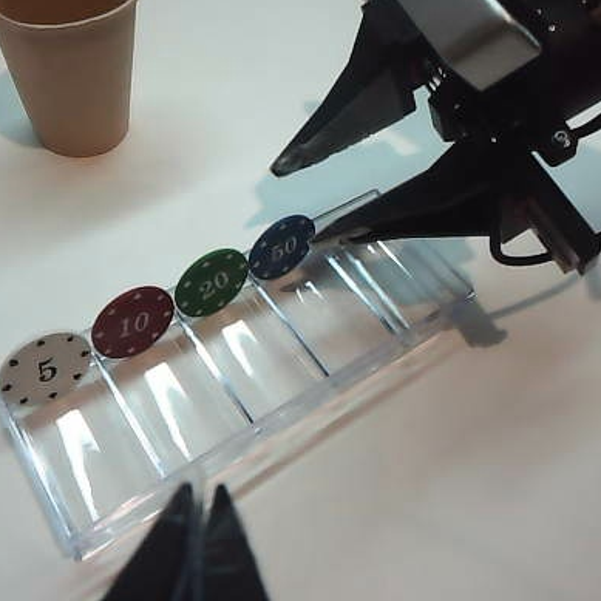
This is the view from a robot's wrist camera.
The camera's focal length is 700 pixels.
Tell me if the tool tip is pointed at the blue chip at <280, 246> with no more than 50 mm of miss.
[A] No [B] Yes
A

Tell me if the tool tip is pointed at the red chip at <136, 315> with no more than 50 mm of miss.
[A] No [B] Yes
A

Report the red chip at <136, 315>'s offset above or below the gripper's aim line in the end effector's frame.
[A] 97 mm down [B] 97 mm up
A

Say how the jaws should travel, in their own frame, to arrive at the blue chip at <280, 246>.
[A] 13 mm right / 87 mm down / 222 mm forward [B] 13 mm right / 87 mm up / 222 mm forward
A

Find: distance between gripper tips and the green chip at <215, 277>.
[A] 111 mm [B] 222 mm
B

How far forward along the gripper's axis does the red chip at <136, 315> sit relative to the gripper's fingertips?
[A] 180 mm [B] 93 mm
A

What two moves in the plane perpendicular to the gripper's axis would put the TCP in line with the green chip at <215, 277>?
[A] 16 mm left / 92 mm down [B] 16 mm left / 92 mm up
A

